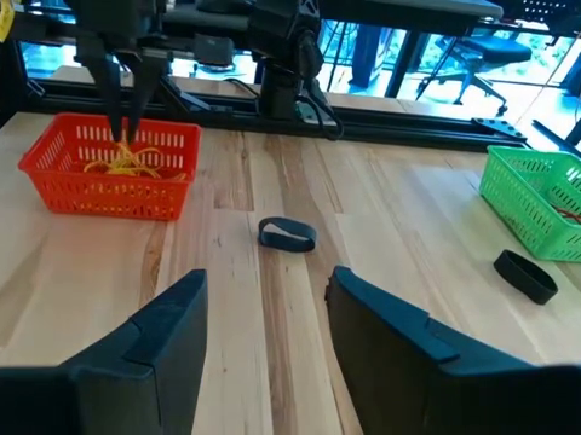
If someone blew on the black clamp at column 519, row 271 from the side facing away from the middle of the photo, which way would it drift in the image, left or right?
left
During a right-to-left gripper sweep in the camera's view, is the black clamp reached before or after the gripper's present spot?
before
